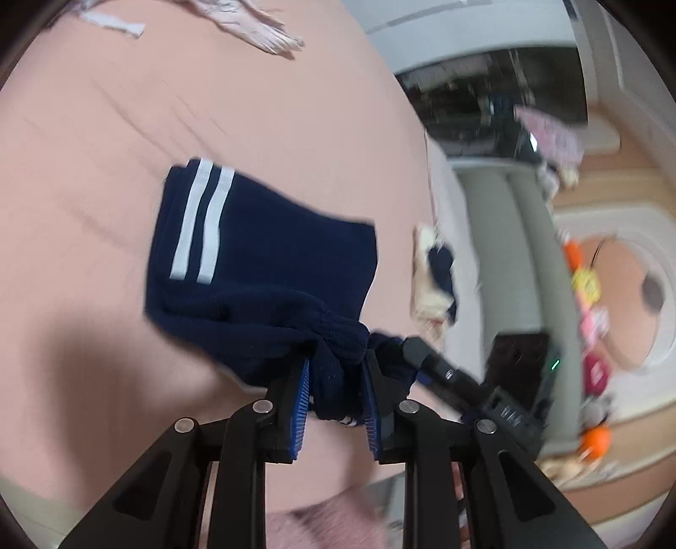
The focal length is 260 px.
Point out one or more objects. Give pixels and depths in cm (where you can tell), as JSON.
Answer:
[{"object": "grey sofa", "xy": [519, 236], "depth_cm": 108.3}, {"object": "pale pink garment", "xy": [253, 25]}]

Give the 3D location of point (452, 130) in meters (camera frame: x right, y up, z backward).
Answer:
(1.013, 1.330, -1.769)

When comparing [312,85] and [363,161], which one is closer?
[312,85]

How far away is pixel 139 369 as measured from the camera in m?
0.12

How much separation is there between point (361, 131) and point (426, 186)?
0.46m

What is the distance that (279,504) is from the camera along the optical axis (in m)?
0.18

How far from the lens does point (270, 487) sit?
0.18 m

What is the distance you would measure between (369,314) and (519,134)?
2382mm

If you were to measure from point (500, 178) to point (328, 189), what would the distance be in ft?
4.86

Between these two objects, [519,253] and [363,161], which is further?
[519,253]

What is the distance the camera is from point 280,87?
0.26m

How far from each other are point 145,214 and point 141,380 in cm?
10.8

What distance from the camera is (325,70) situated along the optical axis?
36.0 centimetres

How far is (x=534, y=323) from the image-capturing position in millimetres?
886

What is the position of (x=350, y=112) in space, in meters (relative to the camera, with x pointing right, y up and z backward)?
(0.032, 0.329, -0.415)

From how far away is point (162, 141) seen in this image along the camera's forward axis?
142mm

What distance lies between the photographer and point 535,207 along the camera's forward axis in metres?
1.09

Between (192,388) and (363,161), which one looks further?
(363,161)
